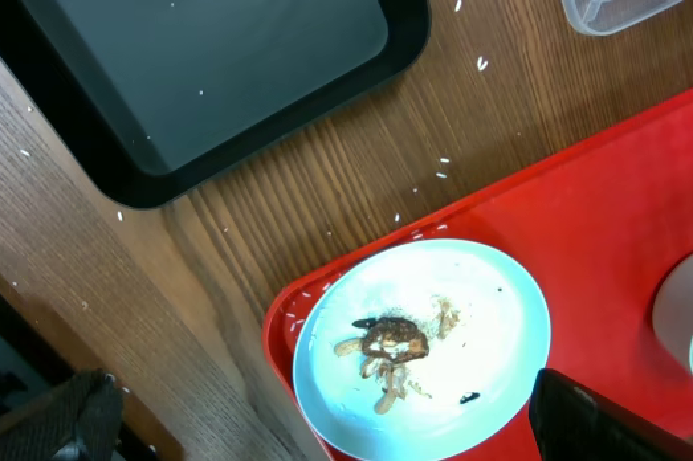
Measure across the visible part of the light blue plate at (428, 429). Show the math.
Real size: about 18.3 cm
Opposite edges: (296, 394), (546, 311)
Size in pixels = sqrt((546 - 296)^2 + (394 - 311)^2) = 263 px
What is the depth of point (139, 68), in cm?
23.5
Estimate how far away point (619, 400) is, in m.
0.365
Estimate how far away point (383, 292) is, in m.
0.292
